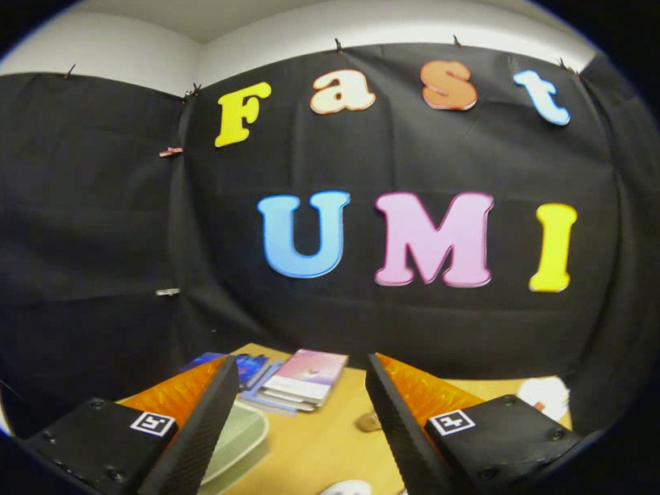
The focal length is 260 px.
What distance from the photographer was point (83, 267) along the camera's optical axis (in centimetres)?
69.0

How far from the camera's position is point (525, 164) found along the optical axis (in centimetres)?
63.1

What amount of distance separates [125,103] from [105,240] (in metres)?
0.811

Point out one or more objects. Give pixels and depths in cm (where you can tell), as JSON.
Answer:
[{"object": "wooden table", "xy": [317, 445], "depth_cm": 43.0}, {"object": "pale green storage box", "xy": [237, 441]}]

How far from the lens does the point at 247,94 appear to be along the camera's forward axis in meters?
0.966

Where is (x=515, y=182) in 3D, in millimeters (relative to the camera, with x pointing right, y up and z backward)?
(577, 230, -649)

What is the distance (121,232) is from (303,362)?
0.945 m

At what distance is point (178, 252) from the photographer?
1.081 metres

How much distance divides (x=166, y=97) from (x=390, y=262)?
60.05 inches

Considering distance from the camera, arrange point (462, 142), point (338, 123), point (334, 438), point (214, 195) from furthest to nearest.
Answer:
point (214, 195) > point (338, 123) > point (462, 142) > point (334, 438)

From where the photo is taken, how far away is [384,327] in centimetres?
81.2

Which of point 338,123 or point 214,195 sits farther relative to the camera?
point 214,195

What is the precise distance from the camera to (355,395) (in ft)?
2.098

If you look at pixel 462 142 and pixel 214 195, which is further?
pixel 214 195

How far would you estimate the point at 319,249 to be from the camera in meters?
0.875

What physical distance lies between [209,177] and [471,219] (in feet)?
3.411

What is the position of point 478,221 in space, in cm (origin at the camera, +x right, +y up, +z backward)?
(44.3, 9.0, -69.9)

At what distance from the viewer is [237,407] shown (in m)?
0.387
